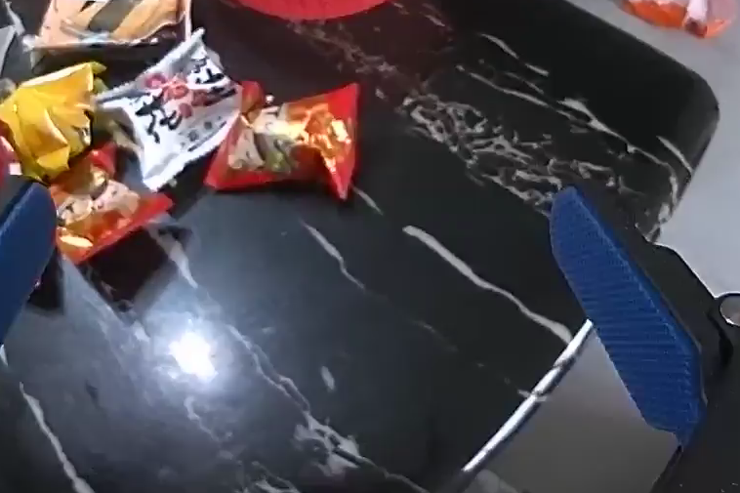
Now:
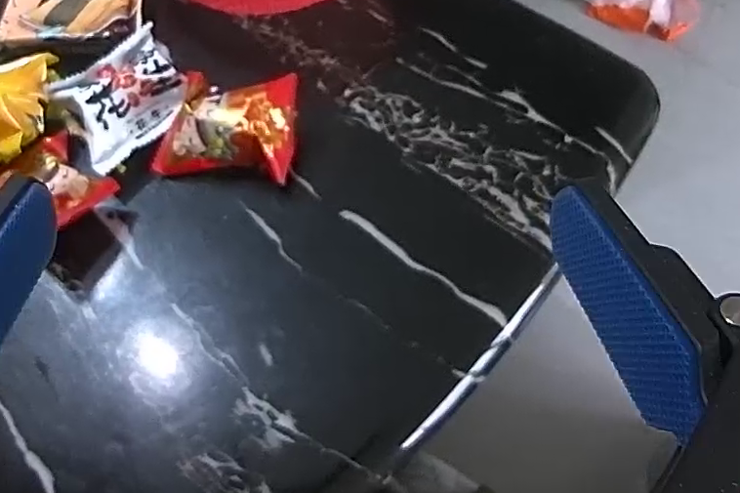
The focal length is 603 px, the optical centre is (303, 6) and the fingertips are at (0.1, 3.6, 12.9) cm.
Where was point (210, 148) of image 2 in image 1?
[268, 163]
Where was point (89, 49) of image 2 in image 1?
[136, 56]
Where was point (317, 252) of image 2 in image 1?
[379, 269]
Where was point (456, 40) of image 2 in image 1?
[516, 46]
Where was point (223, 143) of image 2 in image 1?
[283, 157]
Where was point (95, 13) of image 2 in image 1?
[141, 18]
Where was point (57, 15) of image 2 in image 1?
[101, 20]
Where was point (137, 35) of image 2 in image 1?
[187, 42]
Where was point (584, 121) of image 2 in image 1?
[645, 130]
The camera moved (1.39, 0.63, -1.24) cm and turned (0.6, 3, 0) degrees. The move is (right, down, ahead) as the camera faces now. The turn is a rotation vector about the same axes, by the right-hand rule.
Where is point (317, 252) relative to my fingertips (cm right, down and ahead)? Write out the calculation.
Same point in image 1: (379, 269)
Lens distortion: too large to triangulate
Depth by eye ~ 25.0 cm
Right of the camera ~ 0.6 cm
Down from the camera ~ 10.8 cm
Offset = (right, down, depth) - fingertips = (0.6, 10.8, 25.0) - (0.1, 3.6, 12.9) = (0.5, 7.2, 12.1) cm
Would closing now pinch that exact spot? no
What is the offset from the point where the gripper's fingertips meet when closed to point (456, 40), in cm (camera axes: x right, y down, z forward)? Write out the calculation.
Same point in image 1: (516, 46)
Lens distortion: too large to triangulate
Depth by eye ~ 34.5 cm
Right of the camera ~ 8.9 cm
Down from the camera ~ 2.0 cm
Offset = (right, down, depth) - fingertips = (8.9, 2.0, 34.5) - (0.1, 3.6, 12.9) = (8.8, -1.6, 21.6) cm
Would closing now pinch that exact spot? no
